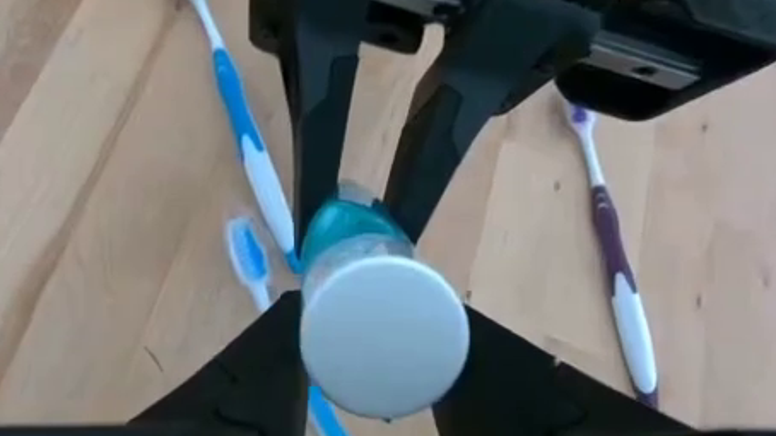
- Measuring distance in pixels from the image's bottom edge, which of the purple-handled toothbrush seen at (633, 327) or the blue handle seen at (229, 86) is farther?
- The blue handle.
- First claim: the blue handle seen at (229, 86) is nearer the camera than the white cap seen at (385, 337). Second claim: the white cap seen at (385, 337) is nearer the camera than the blue handle seen at (229, 86). Which is true, the first claim or the second claim?
- The second claim.
- In standard pixel coordinates, does the blue toothbrush seen at (245, 248) have a larger x-coordinate than the white cap seen at (385, 337)?
- No.
- If a text caption were centered exactly between the white cap seen at (385, 337) and the blue handle seen at (229, 86), on which side of the caption would the white cap seen at (385, 337) be: right or left?
- Right.
- Sorting the image centre and the blue handle seen at (229, 86) by x descending, which comes first, the object or the centre?
- The centre.
